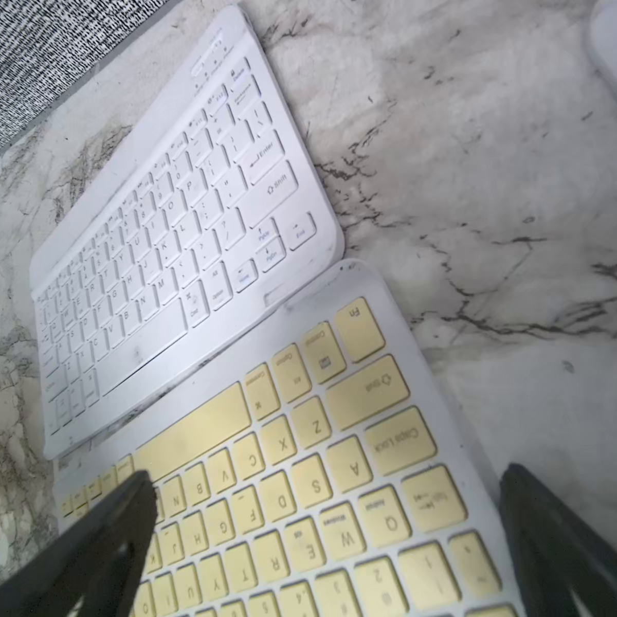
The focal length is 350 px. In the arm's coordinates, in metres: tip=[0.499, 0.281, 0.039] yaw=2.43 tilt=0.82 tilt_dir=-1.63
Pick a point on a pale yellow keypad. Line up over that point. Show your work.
Pale yellow keypad: at (358, 330)
Where the gripper would land: (366, 473)
Offset right in the image ≈ -0.003 m
Offset up in the image ≈ 0.045 m
Image right, in the arm's axes = (cos(yaw), sin(yaw)) = (cos(2.43), sin(2.43)) = (-0.757, 0.653)
Image up, in the arm's axes = (-sin(yaw), cos(yaw)) = (-0.653, -0.757)
Move = offset right × image right + offset up × image up = -0.003 × (-0.757, 0.653) + 0.045 × (-0.653, -0.757) = (-0.027, -0.036) m
New position = tip + move = (0.499, 0.281) + (-0.027, -0.036) = (0.472, 0.245) m
Distance to move = √((-0.027)² + (-0.036)²) = 0.045 m
Already lined up (within 0.02 m)? 0.045 ≥ 0.02, so no
